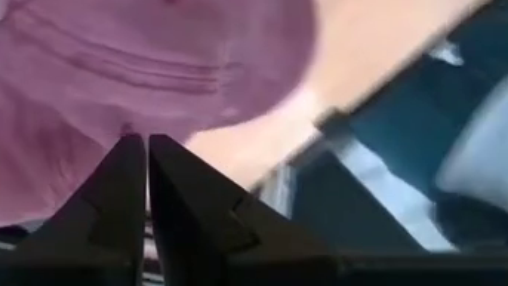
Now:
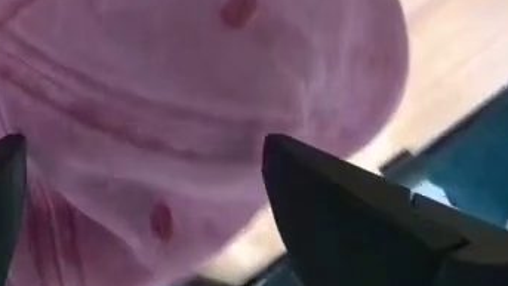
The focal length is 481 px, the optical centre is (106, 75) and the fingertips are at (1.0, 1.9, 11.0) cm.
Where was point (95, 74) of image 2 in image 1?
[84, 35]
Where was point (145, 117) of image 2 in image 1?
[117, 62]
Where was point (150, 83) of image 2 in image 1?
[121, 42]
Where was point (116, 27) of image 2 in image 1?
[98, 6]
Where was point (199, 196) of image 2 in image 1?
[153, 115]
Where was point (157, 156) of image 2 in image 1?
[125, 88]
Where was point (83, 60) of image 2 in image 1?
[77, 26]
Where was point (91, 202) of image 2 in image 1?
[81, 120]
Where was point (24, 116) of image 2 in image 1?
[39, 65]
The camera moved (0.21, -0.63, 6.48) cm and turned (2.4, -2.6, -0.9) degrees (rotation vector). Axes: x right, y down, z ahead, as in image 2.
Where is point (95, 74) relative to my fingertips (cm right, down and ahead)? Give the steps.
Match in image 1: (84, 35)
Lens distortion: small
Corrected for the turn = (84, 35) rotated by (-2.4, 2.6, 0.9) degrees = (106, 55)
Shift in y = 55 - 74 = -19 px
Pixels from centre = 55 - 75 = -20 px
Depth = (focal length × move down - pixels from centre × move ahead) / shift = (481 × (-0.63) - (-20) × 6.48) / (-19) = (-303.03 - (-129.6)) / (-19) = -173.43 / (-19) = 9.1 cm
Right of the camera = (x - centre x) × depth / focal length = (95 - 106) × 9.1 / 481 = -0.2 cm
Down from the camera = (y - centre y) × depth / focal length = (74 - 75) × 9.1 / 481 = 0.0 cm
Offset = (right, down, depth) - fingertips = (-0.2, 0.0, 9.1) - (1.0, 1.9, 11.0) = (-1.2, -1.9, -1.9) cm
Between the fingers? no
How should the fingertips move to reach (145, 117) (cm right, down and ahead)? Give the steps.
Match in image 1: (117, 62)
Lens distortion: small
Corrected for the turn = (117, 62) rotated by (-2.4, 2.6, 0.9) degrees = (139, 82)
Shift in y = 82 - 117 = -35 px
Pixels from centre = 82 - 75 = 7 px
Depth = (focal length × move down - pixels from centre × move ahead) / shift = (481 × (-0.63) - 7 × 6.48) / (-35) = (-303.03 - 45.36) / (-35) = -348.39 / (-35) = 10.0 cm
Right of the camera = (x - centre x) × depth / focal length = (145 - 106) × 10.0 / 481 = 0.8 cm
Down from the camera = (y - centre y) × depth / focal length = (117 - 75) × 10.0 / 481 = 0.9 cm
Offset = (right, down, depth) - fingertips = (0.8, 0.9, 10.0) - (1.0, 1.9, 11.0) = (-0.2, -1.0, -1.0) cm
Between the fingers? maybe
